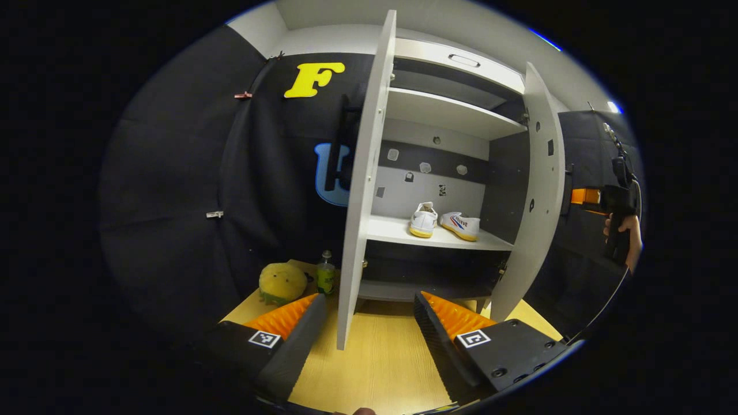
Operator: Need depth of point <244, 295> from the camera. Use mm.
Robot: Somewhere near 773 millimetres.
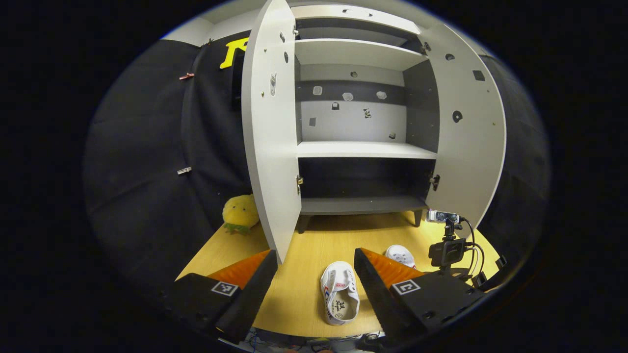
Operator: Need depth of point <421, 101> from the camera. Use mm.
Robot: Somewhere near 428 millimetres.
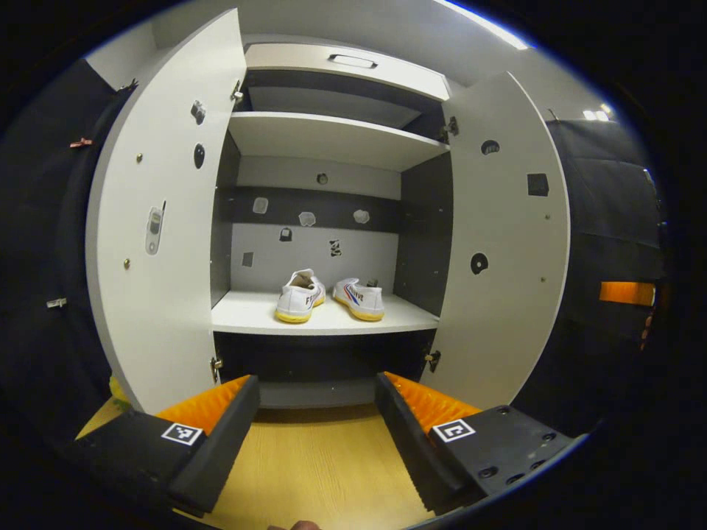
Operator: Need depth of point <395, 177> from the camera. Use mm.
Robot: Somewhere near 680 millimetres.
